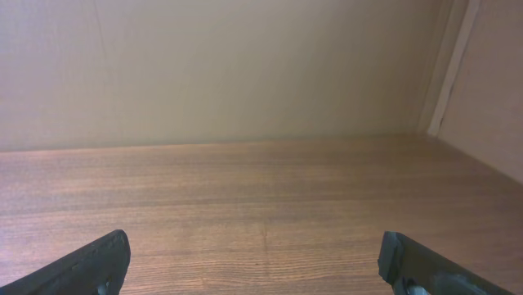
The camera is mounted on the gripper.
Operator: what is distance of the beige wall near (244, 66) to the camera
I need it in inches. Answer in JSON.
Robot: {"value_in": 22.8}
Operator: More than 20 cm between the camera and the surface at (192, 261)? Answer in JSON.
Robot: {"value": true}
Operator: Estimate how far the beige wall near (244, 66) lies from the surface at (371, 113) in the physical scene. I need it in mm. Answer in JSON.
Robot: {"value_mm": 337}
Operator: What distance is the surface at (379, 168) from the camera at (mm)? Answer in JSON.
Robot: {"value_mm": 519}
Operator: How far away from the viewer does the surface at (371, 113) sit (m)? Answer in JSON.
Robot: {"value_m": 0.661}
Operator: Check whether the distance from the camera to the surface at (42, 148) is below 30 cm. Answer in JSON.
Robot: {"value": false}
